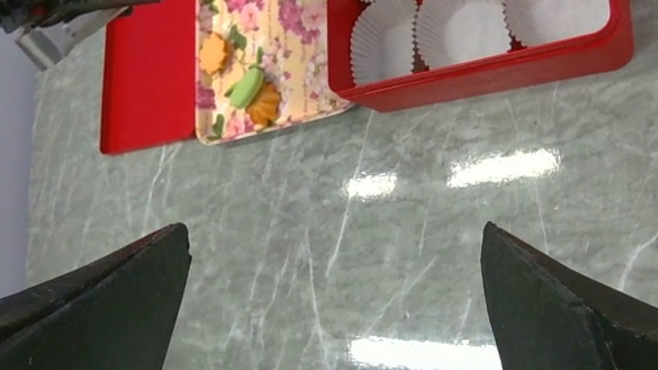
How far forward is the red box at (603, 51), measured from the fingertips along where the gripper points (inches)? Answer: around 7 in
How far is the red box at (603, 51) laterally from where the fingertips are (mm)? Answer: right 151 mm
